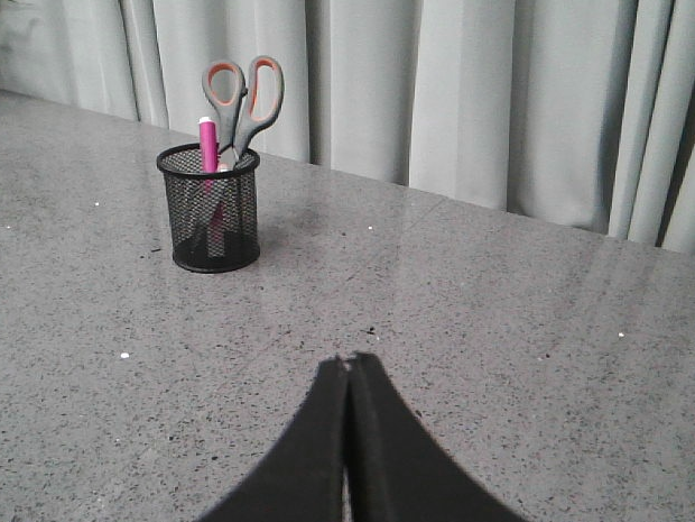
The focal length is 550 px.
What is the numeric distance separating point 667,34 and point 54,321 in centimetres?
60.1

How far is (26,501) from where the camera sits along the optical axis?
0.293 metres

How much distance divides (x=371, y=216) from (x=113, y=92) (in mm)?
582

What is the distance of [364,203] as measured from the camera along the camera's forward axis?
2.170ft

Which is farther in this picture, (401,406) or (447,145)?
(447,145)

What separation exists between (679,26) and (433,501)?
588mm

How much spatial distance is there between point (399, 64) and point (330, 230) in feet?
0.792

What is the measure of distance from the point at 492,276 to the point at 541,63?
0.825 feet

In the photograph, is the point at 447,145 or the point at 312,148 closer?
the point at 447,145

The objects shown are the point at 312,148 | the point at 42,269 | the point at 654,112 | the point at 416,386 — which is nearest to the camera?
the point at 416,386

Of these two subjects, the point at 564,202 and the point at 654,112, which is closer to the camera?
the point at 654,112

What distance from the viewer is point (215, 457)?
1.056 ft

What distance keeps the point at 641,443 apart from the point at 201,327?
31.5 centimetres

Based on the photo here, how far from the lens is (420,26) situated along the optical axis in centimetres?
63.3

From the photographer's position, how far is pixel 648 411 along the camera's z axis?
36.5 centimetres

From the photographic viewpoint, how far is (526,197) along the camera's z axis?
2.188 ft

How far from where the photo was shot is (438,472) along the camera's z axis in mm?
72

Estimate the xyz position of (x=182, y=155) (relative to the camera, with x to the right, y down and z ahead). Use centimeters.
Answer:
(-15.3, -9.8, 50.9)

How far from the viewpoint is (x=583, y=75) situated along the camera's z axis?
1.864ft

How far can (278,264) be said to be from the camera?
523mm

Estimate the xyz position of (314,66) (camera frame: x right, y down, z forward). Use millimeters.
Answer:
(-45, -264, 744)

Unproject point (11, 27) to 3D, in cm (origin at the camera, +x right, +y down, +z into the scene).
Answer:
(-62.0, -43.1, 101.7)

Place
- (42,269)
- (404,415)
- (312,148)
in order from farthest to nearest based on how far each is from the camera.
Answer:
(312,148), (42,269), (404,415)
